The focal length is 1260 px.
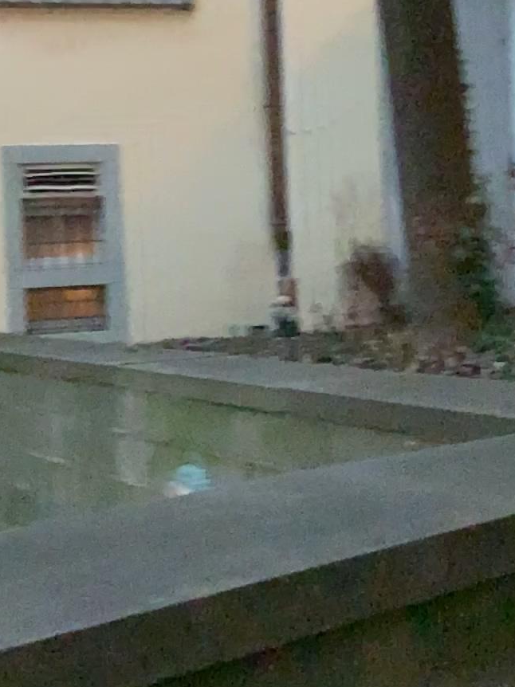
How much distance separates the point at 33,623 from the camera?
4.22 feet

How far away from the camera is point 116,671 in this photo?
136 cm

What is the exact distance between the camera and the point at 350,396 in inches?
128

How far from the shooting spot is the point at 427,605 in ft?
5.56

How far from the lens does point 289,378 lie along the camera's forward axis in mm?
3543

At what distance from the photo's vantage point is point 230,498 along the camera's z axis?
1.89 meters

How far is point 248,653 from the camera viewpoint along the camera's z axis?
149 cm

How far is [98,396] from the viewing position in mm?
4324
